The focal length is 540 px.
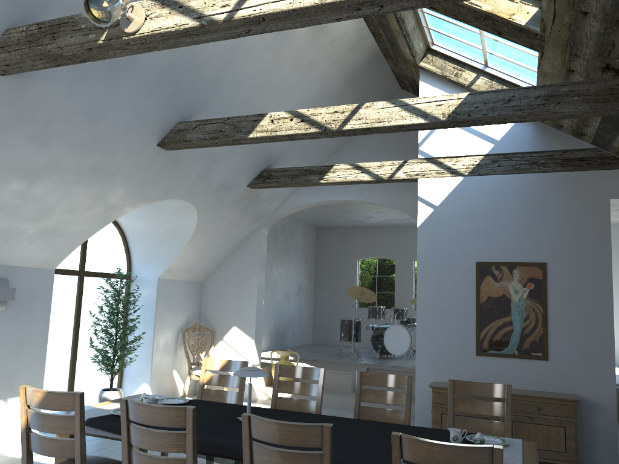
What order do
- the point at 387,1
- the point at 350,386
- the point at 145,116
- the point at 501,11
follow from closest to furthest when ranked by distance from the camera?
the point at 387,1 → the point at 501,11 → the point at 145,116 → the point at 350,386

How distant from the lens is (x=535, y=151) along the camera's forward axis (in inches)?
239

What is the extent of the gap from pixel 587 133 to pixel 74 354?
21.8 ft

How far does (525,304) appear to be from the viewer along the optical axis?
5862 mm

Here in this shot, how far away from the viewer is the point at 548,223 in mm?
5889

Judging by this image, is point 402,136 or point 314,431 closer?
point 314,431

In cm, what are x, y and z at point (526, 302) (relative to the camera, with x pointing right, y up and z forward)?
(237, -77, 586)

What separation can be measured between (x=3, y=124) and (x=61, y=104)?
0.46 meters

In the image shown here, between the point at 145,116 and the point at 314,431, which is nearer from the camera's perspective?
the point at 314,431

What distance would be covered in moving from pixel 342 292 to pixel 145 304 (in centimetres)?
642

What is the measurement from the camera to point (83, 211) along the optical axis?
561 centimetres

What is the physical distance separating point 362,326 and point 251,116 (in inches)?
346

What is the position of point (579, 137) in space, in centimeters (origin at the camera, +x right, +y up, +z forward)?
(294, 103, 584)

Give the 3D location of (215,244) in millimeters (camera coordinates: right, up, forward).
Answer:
(-1427, -197, 8139)

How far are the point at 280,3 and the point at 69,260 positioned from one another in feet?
17.3

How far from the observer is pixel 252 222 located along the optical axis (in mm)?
8334

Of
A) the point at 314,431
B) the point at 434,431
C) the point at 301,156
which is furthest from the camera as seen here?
the point at 301,156

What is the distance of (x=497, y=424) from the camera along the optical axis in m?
3.99

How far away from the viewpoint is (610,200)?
5791 mm

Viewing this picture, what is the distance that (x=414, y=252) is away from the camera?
505 inches

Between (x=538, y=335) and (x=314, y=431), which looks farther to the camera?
(x=538, y=335)

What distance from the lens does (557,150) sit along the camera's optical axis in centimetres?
599

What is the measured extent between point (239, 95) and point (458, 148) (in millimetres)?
2630
